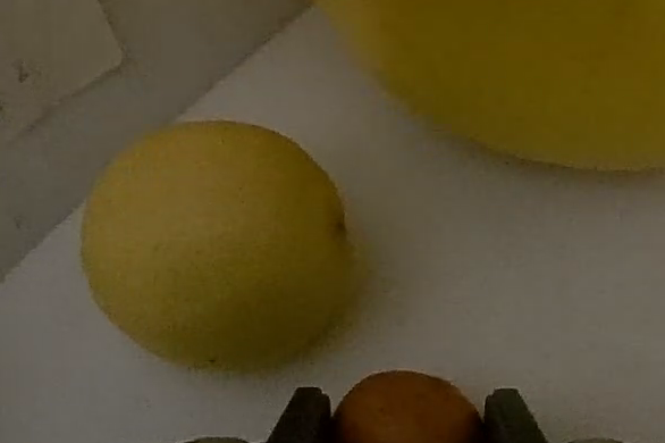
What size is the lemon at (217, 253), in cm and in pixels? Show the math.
Physical size ≈ 5.2 cm
Edges: (217, 122), (217, 367)
Size in pixels = 367 − 122 = 245 px
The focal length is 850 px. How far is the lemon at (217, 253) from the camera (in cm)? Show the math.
Depth = focal length × physical size / size in pixels = 850 × 5.2 / 245 = 18.0 cm
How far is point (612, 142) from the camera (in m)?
0.18
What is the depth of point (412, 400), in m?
0.15
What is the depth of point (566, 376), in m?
0.18
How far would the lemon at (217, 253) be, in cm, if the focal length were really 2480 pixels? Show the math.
Depth = focal length × physical size / size in pixels = 2480 × 5.2 / 245 = 52.6 cm
